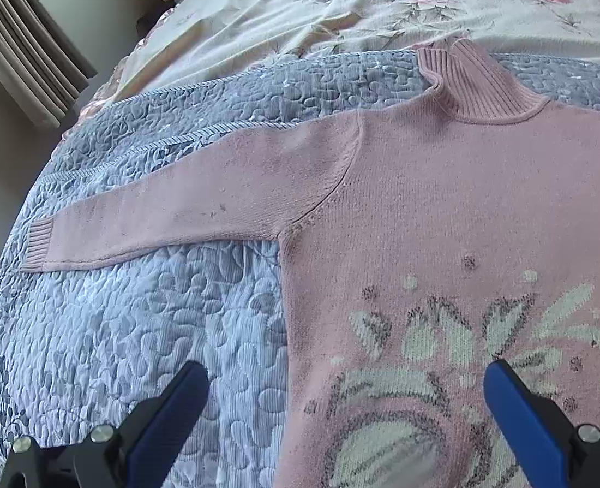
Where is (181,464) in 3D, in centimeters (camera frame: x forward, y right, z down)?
(22.3, -10.6, 17.7)

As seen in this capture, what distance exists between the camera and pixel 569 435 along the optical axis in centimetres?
5.3

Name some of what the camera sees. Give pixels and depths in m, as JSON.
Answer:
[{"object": "pink sweater", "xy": [482, 240], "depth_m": 0.262}]

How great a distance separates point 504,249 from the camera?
0.823 feet

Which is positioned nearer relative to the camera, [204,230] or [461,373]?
[461,373]

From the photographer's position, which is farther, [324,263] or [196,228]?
[196,228]

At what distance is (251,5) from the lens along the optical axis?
2.194 feet

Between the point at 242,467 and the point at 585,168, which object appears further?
the point at 585,168

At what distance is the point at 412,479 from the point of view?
17.1 cm

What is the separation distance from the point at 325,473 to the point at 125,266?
30.8cm

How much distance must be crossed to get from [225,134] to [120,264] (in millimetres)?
207

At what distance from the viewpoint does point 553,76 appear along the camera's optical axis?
34.8cm

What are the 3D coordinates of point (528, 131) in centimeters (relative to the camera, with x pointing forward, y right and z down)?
(31.4, 26.2, -14.2)

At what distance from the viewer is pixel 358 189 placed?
1.064 feet

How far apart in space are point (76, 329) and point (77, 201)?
0.227 m

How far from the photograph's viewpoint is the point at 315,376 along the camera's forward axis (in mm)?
238

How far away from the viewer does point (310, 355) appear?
25.3 cm

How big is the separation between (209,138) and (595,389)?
1.623 feet
